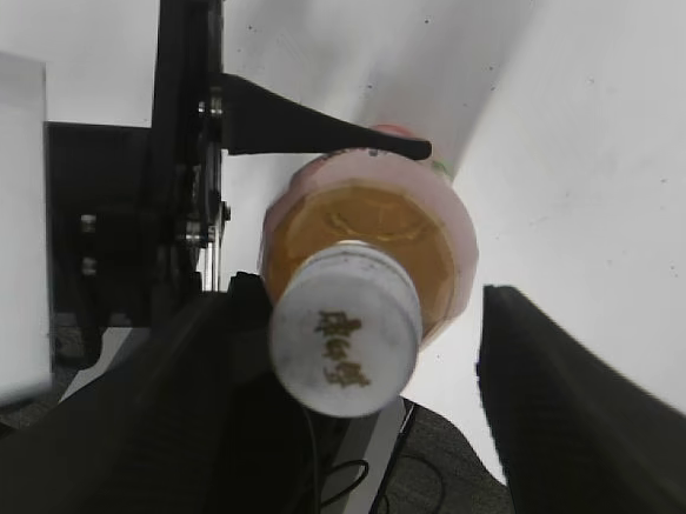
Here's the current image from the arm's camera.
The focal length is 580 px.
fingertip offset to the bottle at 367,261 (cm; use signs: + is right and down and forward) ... +0.2, -1.6, +0.1
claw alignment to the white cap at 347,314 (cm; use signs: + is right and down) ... -0.2, -1.1
